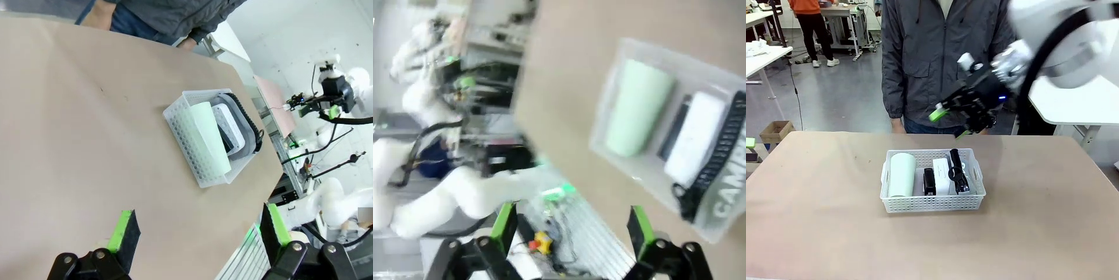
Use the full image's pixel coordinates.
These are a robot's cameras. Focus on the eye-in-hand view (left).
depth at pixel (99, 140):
35.2 centimeters
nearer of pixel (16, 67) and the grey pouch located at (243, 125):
pixel (16, 67)
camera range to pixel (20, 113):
26.0 centimeters
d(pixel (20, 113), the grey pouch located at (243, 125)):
53.1 centimeters
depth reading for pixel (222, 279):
61.9 centimeters
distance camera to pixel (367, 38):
188.8 centimeters
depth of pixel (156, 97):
51.6 centimeters
